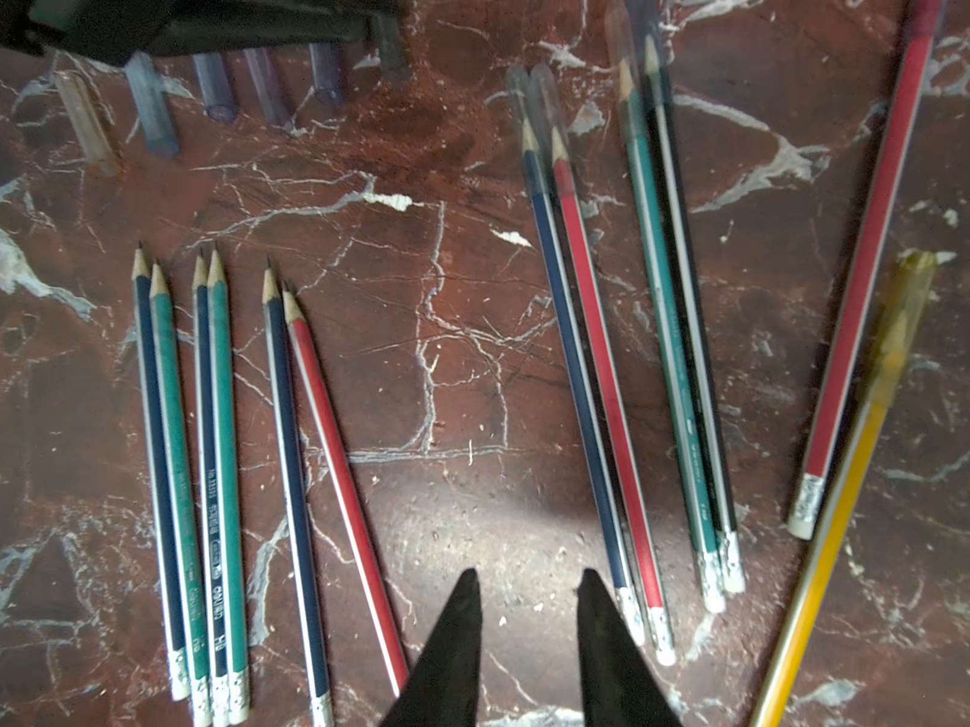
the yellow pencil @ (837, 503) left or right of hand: right
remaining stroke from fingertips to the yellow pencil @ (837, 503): 3.7 cm
